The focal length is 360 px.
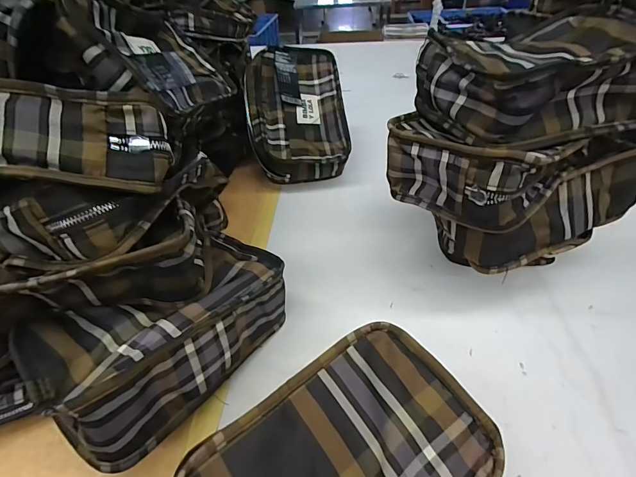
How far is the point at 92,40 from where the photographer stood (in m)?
0.278

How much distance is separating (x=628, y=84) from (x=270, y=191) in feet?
1.334

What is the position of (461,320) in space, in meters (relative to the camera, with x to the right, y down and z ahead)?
(0.136, 0.078, 0.344)

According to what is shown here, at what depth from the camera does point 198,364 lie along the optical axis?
0.851 ft

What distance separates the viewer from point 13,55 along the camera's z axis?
265 mm

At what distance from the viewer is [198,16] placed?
45.4cm

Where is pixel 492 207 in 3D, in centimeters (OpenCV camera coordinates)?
(12.7, -2.3, 26.3)

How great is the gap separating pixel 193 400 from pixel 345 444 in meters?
0.114

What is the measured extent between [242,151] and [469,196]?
0.428 meters

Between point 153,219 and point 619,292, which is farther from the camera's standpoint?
point 619,292

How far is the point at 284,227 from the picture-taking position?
475 mm

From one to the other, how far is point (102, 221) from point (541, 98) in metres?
0.309

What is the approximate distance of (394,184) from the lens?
1.081ft

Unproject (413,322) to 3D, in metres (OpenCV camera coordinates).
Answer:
(0.092, 0.081, 0.350)

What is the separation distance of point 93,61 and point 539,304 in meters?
0.445

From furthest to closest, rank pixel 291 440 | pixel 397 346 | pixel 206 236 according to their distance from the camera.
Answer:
pixel 206 236
pixel 397 346
pixel 291 440

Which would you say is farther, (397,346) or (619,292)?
(619,292)

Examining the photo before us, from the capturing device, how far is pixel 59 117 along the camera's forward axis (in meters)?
0.233

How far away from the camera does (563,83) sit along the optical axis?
254 millimetres

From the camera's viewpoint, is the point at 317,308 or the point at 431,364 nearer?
the point at 431,364

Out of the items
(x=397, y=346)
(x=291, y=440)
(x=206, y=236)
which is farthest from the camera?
(x=206, y=236)

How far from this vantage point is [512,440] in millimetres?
263

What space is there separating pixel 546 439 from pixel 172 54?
455 millimetres
